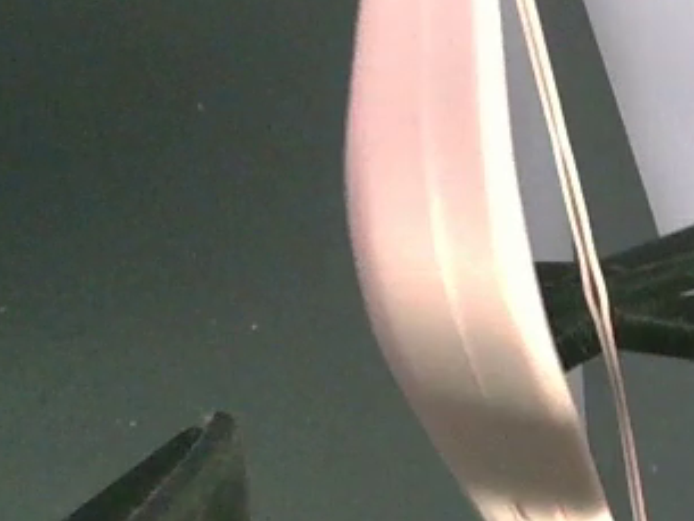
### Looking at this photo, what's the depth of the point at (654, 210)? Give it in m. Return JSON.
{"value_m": 0.679}

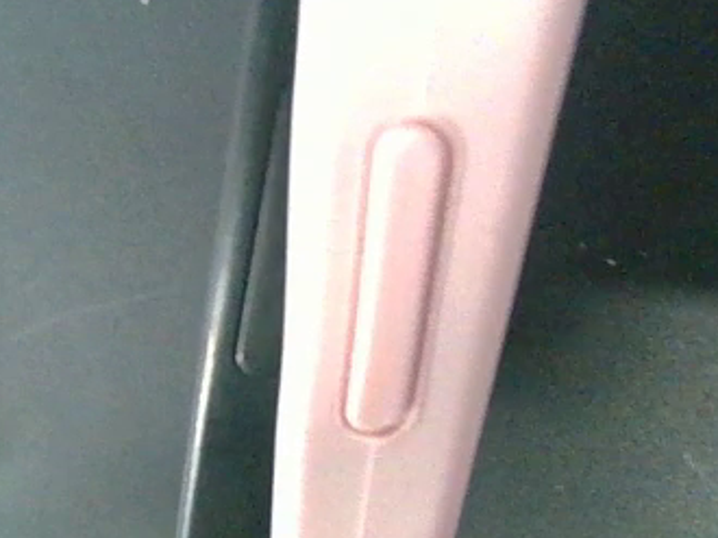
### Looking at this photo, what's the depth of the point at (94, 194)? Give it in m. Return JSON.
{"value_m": 0.189}

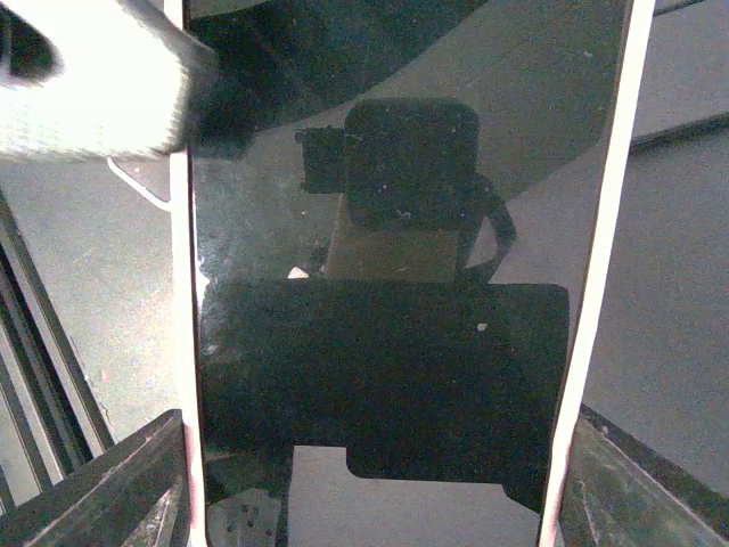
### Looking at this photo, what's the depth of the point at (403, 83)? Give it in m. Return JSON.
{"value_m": 0.075}

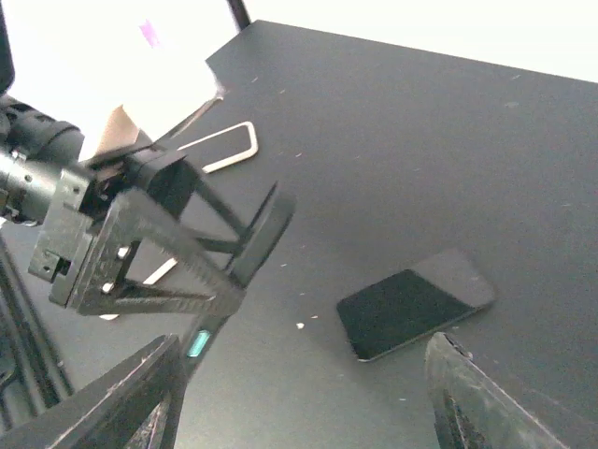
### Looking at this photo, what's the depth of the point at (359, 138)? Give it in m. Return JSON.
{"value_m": 0.528}

